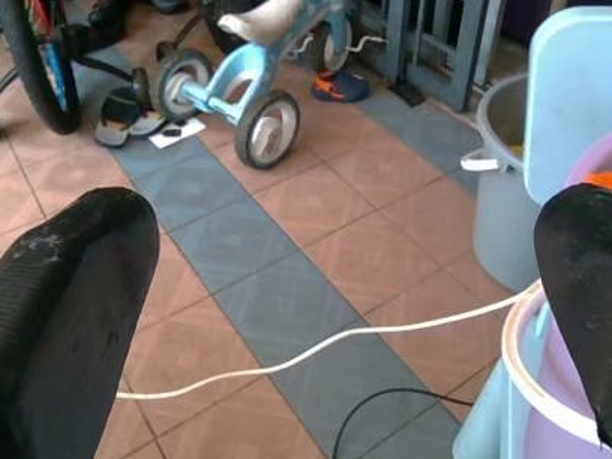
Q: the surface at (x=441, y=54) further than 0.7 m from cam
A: Yes
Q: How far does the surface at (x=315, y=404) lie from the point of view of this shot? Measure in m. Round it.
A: 0.97
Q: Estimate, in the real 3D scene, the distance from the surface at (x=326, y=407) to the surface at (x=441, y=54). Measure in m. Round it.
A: 0.90
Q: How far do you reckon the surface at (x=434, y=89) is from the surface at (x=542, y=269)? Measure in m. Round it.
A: 1.45
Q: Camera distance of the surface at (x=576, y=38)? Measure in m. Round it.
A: 0.49
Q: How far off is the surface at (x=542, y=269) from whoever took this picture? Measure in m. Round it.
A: 0.10
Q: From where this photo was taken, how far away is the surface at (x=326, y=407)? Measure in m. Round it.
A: 0.97
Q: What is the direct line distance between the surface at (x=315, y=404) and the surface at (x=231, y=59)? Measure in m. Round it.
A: 0.79
